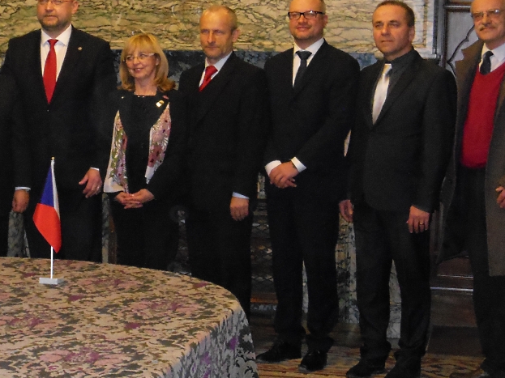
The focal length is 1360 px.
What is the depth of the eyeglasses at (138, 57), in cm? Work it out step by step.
Opposite edges: (124, 58), (157, 55)
Actual span ≈ 16.6 cm
Apparent span = √((157 - 124)² + (58 - 55)²) = 33 px
Depth = focal length · actual span / apparent span = 1360 · 16.6 / 33 = 684.1 cm
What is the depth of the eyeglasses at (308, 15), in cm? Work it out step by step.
Opposite edges: (287, 14), (324, 13)
Actual span ≈ 17.8 cm
Apparent span = √((324 - 287)² + (14 - 13)²) = 37 px
Depth = focal length · actual span / apparent span = 1360 · 17.8 / 37 = 654.3 cm
